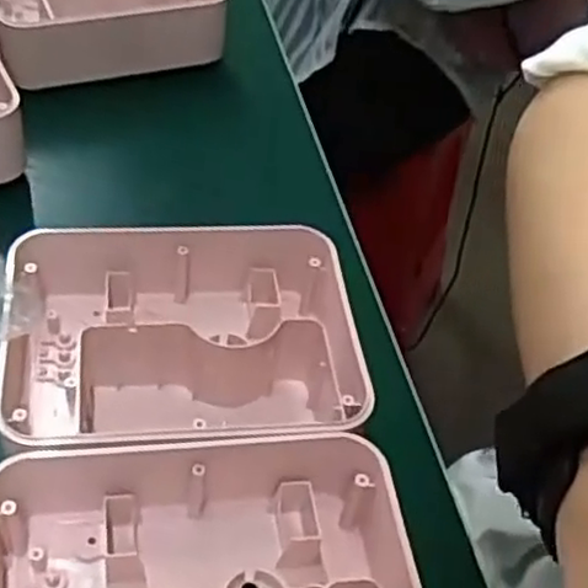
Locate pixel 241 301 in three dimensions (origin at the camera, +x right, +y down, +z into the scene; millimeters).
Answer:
(-24, 4, 351)

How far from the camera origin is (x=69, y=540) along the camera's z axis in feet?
0.878

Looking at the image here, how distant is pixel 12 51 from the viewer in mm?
412

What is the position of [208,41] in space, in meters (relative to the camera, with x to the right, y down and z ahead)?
(-0.049, -0.140, 0.457)

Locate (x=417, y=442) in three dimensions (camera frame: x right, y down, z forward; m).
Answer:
(0.048, 0.060, 0.331)

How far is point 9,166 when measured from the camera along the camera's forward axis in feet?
1.247

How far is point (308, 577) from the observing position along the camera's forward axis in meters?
0.273

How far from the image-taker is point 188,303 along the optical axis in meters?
0.347

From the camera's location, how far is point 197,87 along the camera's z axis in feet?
1.528

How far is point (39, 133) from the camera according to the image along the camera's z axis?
16.37 inches

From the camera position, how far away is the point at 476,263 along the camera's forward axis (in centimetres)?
128.7

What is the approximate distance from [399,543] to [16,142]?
0.257 metres

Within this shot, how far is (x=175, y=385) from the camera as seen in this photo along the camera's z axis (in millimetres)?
315
